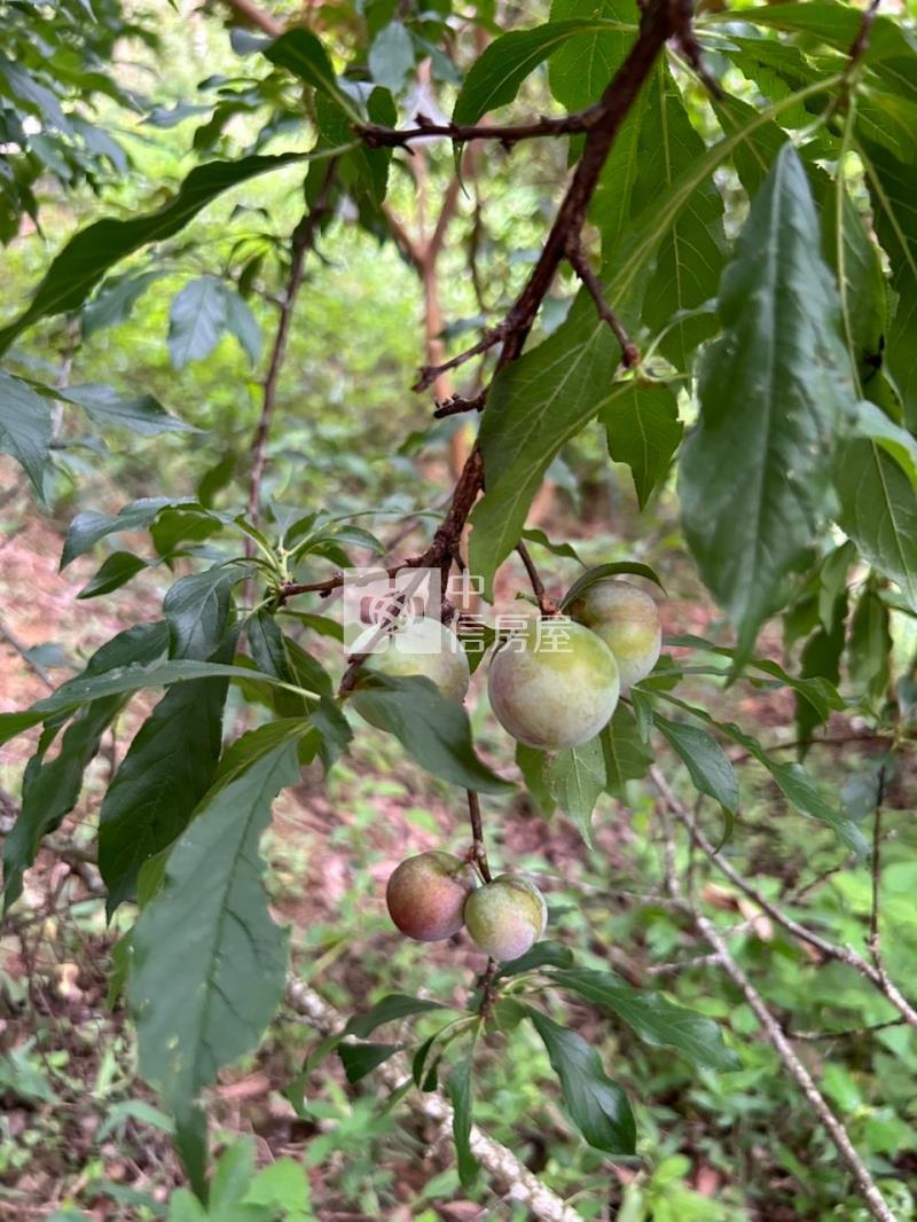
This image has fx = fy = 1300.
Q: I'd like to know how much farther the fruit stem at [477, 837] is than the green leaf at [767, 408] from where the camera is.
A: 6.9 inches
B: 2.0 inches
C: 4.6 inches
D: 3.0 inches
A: C
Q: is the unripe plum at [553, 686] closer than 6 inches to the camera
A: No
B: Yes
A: A
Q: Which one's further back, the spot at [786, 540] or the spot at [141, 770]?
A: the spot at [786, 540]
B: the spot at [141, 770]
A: B
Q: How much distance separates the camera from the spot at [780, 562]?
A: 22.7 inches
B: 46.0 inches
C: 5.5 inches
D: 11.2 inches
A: D
